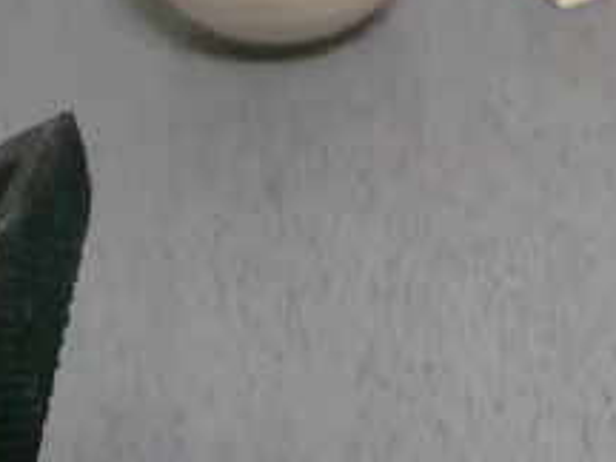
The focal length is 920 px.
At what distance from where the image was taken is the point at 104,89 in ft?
1.94

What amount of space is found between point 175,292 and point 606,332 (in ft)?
0.71

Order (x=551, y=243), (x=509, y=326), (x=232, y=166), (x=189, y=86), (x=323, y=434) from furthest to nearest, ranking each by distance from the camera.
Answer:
(x=189, y=86) > (x=232, y=166) > (x=551, y=243) > (x=509, y=326) > (x=323, y=434)

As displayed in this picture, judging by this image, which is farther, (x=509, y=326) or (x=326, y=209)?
(x=326, y=209)

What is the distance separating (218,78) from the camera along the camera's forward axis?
23.26 inches

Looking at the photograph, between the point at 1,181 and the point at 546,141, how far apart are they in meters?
0.47

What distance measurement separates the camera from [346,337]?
456 mm

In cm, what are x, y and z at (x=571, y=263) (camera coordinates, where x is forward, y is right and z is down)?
(47.4, 13.8, 1.7)

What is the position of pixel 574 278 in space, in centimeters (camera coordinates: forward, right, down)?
(46.8, 13.7, 2.4)

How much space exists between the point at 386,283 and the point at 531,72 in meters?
0.19

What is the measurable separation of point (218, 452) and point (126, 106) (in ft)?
0.81

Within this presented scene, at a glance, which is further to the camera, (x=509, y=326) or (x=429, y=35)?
(x=429, y=35)

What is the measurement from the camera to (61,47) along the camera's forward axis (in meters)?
0.62

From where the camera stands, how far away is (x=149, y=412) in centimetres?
43.8

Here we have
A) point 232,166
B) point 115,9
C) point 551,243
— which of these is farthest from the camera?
point 115,9

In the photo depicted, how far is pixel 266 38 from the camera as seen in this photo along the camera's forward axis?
0.56 meters

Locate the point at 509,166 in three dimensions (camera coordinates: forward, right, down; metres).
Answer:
(0.521, 0.116, -0.037)

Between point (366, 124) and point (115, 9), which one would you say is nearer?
point (366, 124)

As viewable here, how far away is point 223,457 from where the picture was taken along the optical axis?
0.42 metres

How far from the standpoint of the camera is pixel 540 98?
1.826ft

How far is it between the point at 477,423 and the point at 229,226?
0.567 ft

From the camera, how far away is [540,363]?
439mm
